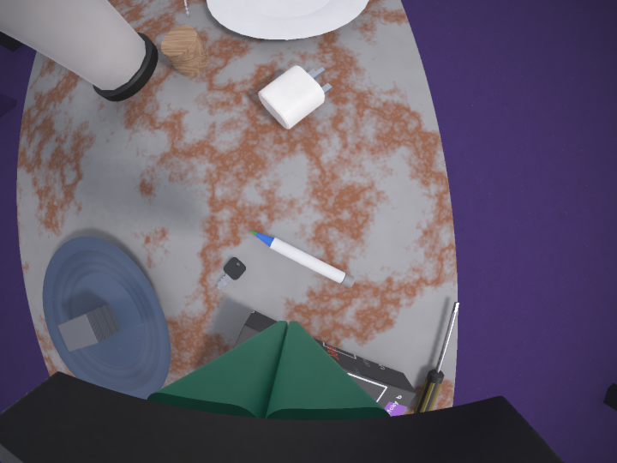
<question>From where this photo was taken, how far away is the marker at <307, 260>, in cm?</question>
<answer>26</answer>
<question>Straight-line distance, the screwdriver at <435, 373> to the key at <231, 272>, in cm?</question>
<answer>24</answer>
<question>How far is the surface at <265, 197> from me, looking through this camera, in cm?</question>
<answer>27</answer>
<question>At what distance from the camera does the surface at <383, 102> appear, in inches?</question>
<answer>10</answer>
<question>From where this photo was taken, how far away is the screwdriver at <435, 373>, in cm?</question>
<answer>26</answer>
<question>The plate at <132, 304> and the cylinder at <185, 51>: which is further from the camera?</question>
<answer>plate</answer>
